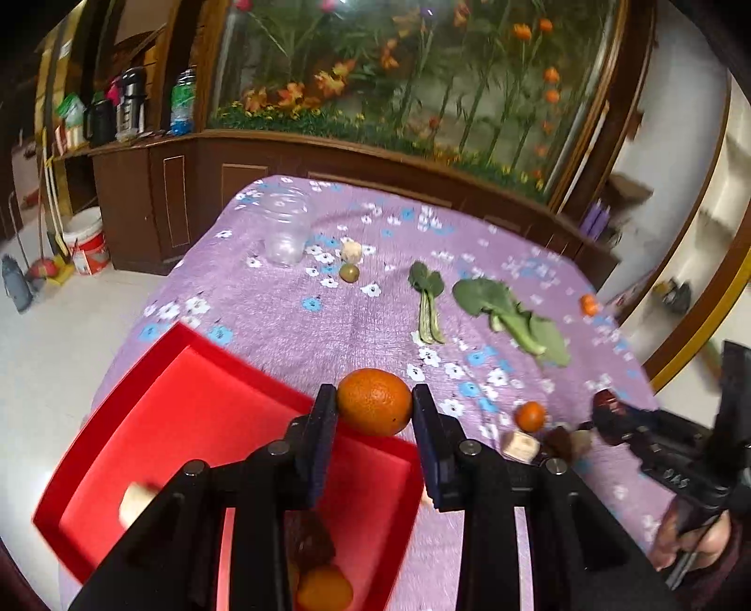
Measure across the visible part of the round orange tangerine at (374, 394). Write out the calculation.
Physical span ≈ 2.8 cm
Opposite edges: (374, 368), (374, 435)
Span in pixels = 435 − 368 = 67 px
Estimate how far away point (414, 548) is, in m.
0.167
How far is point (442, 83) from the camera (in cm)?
93.4
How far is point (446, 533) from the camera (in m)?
0.180
